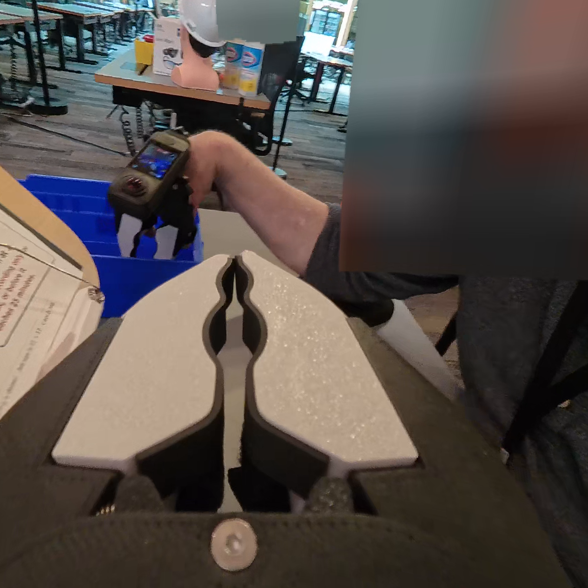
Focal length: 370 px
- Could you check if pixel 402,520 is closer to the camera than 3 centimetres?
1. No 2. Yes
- 1
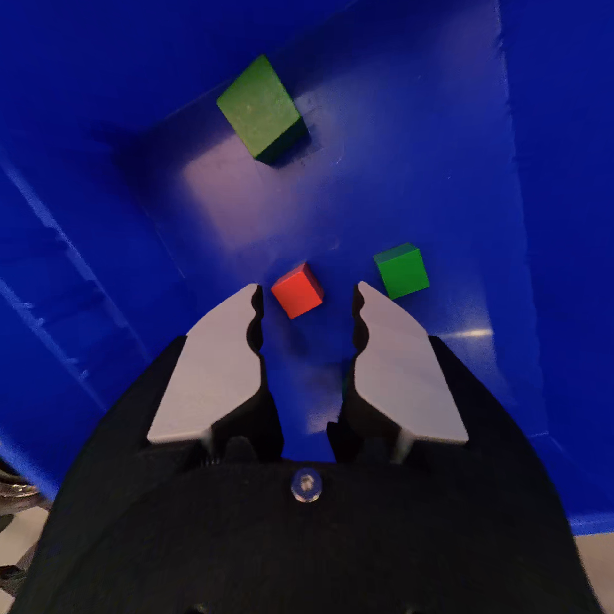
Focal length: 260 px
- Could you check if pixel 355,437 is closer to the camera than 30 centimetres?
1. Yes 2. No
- 1
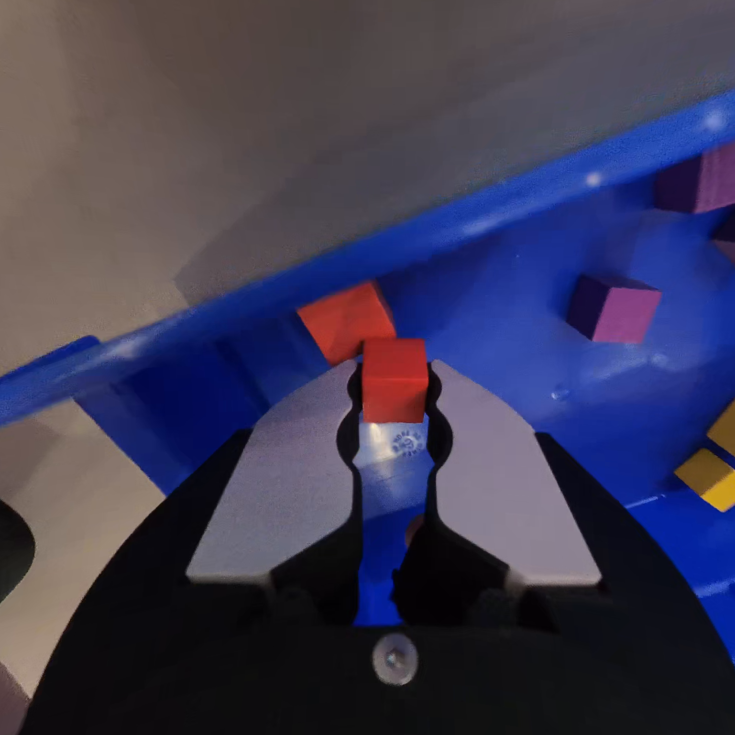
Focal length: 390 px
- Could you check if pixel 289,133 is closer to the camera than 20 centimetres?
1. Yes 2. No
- 1
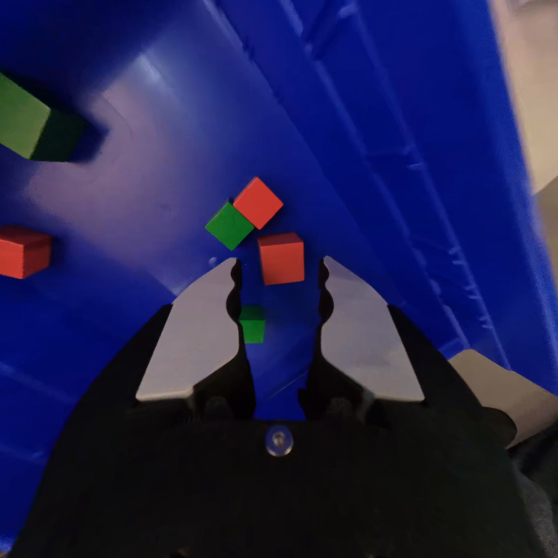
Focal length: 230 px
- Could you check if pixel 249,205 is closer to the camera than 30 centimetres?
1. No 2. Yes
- 2
